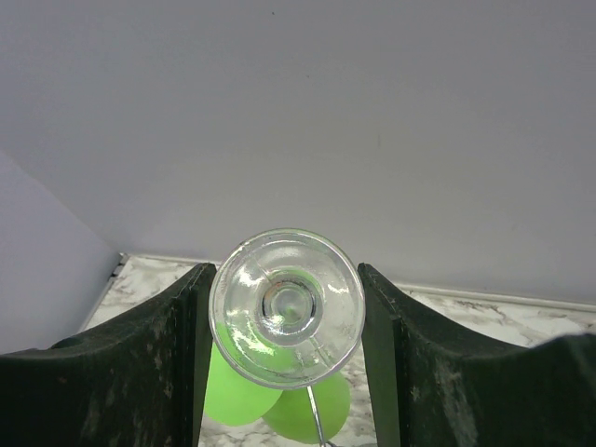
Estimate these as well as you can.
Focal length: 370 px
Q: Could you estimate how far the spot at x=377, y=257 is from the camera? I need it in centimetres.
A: 60.0 cm
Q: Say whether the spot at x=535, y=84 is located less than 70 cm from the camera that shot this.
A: yes
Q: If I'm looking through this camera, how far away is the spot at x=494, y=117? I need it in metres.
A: 0.341 m
